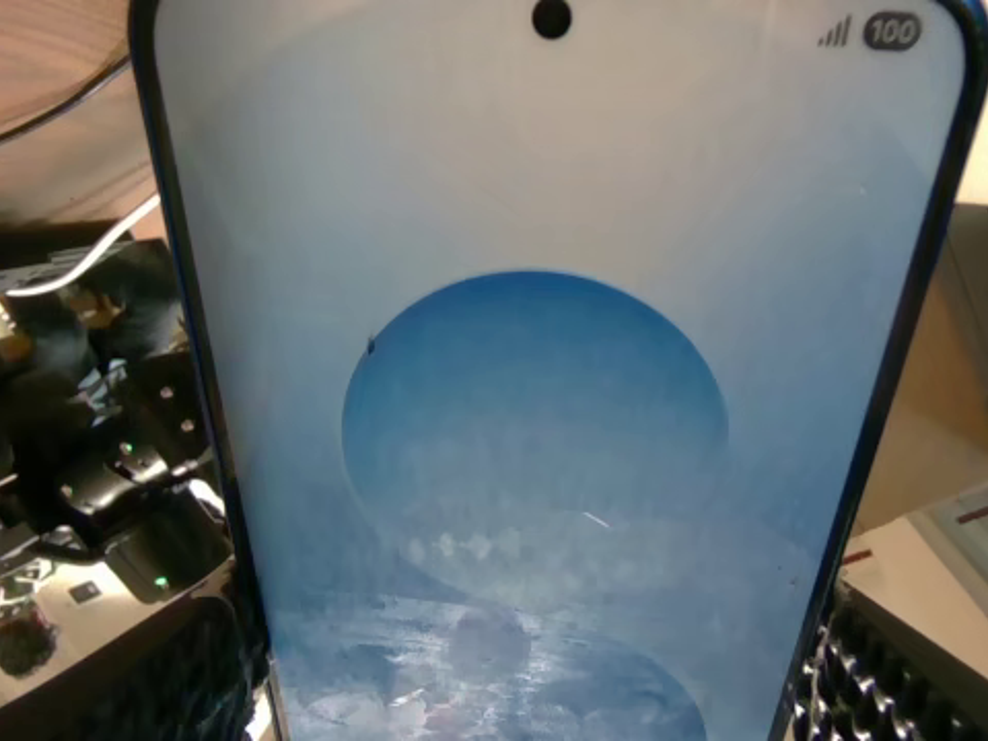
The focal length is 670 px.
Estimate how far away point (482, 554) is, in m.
0.085
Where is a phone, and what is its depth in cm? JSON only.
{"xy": [556, 219], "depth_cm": 6.8}
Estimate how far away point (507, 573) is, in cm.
8.6
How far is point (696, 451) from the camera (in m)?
0.078
